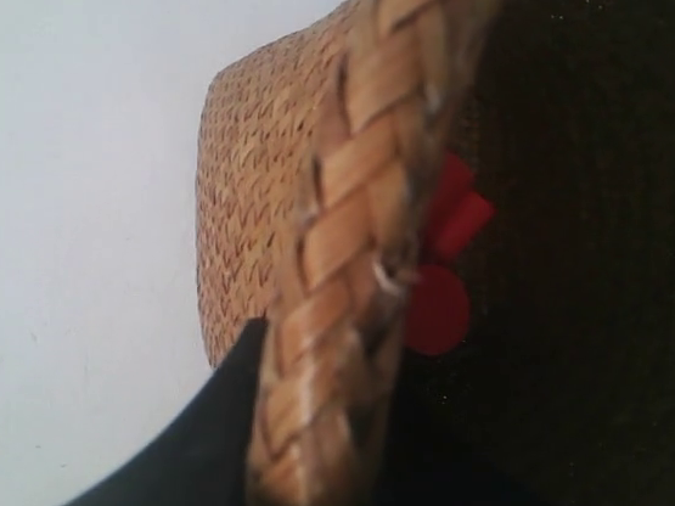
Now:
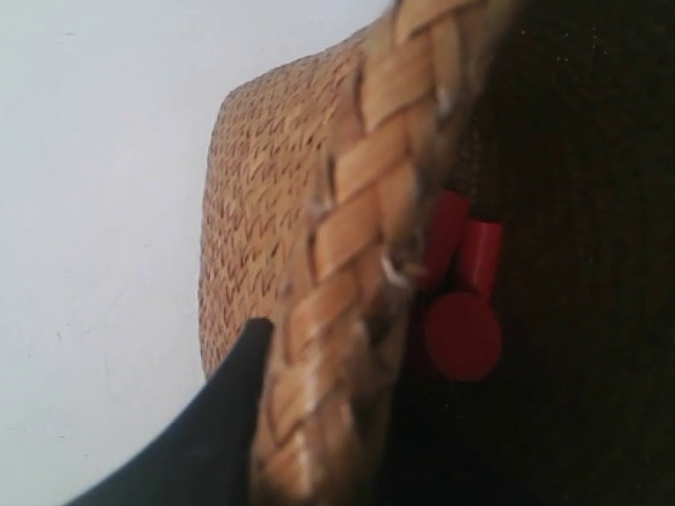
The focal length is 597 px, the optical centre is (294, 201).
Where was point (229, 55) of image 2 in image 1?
[213, 34]
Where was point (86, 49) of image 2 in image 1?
[55, 23]
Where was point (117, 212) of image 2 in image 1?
[90, 210]
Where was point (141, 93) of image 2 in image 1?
[117, 75]
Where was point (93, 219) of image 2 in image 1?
[63, 218]
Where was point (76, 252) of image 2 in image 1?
[45, 255]
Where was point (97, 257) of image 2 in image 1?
[69, 260]
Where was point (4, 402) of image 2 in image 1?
out of view
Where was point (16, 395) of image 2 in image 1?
out of view
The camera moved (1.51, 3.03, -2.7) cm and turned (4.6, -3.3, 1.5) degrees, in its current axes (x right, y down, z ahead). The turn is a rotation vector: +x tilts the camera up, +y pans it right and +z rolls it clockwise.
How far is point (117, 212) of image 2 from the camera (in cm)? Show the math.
Match in image 1: (90, 210)
Lens distortion: small
Corrected for the turn = (90, 210) rotated by (-4.6, 3.3, -1.5) degrees = (128, 262)
Disparity in y = 262 - 212 = 50 px
Pixels from centre = 262 - 201 = 61 px
Depth = (focal length * move down - pixels from centre * move ahead) / disparity = (597 * 3.03 - 61 * (-2.7)) / 50 = (1808.91 - (-164.7)) / 50 = 1973.61 / 50 = 39.5 cm
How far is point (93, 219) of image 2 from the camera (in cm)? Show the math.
Match in image 1: (63, 218)
Lens distortion: small
Corrected for the turn = (63, 218) rotated by (-4.6, 3.3, -1.5) degrees = (102, 271)
Disparity in y = 271 - 219 = 52 px
Pixels from centre = 271 - 201 = 70 px
Depth = (focal length * move down - pixels from centre * move ahead) / disparity = (597 * 3.03 - 70 * (-2.7)) / 52 = (1808.91 - (-189)) / 52 = 1997.91 / 52 = 38.4 cm
